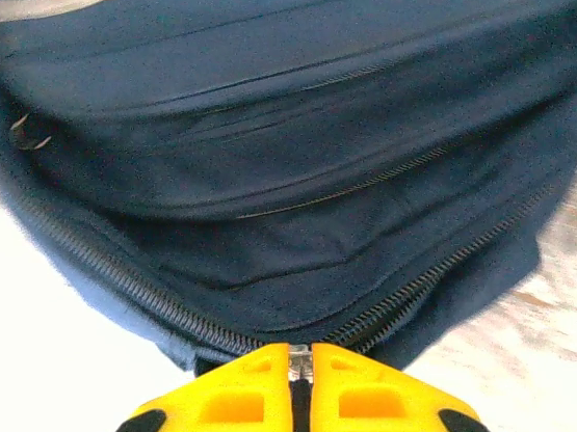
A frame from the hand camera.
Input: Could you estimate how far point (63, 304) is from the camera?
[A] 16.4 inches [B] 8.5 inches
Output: B
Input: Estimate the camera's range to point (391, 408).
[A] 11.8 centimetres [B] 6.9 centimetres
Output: B
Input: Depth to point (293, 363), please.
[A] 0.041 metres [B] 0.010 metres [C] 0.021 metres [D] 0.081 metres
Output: D
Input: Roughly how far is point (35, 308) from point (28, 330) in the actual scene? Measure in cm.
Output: 1.1 centimetres
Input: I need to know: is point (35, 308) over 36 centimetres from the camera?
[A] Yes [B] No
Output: B
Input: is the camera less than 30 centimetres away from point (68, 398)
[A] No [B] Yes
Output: B
